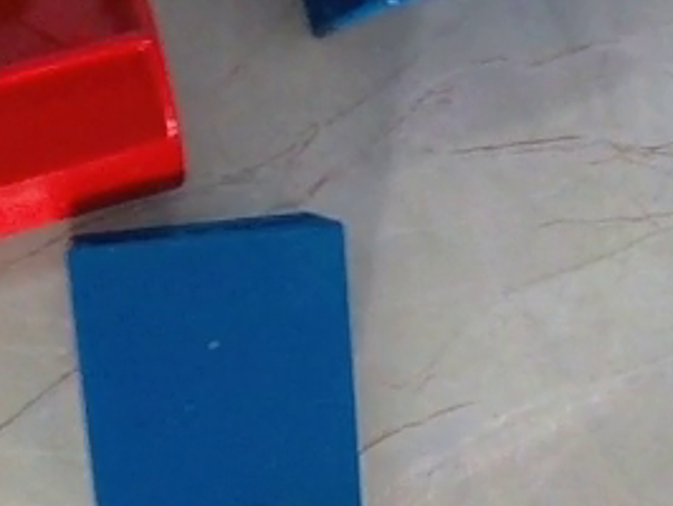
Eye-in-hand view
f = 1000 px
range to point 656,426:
14.4 centimeters
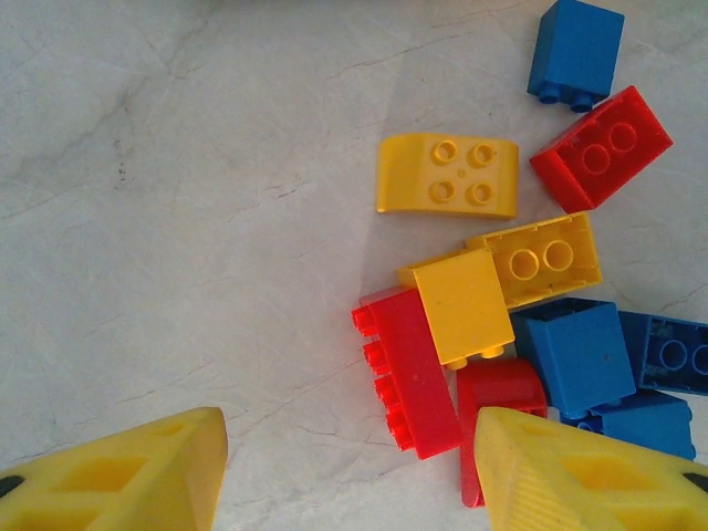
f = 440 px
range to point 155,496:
6.1 centimeters
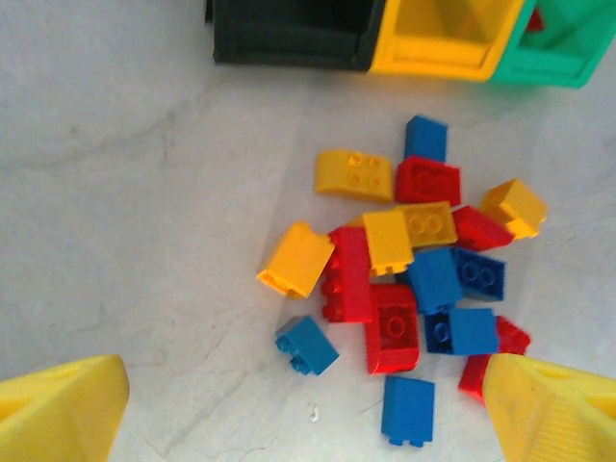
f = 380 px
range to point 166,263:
24.4 centimeters
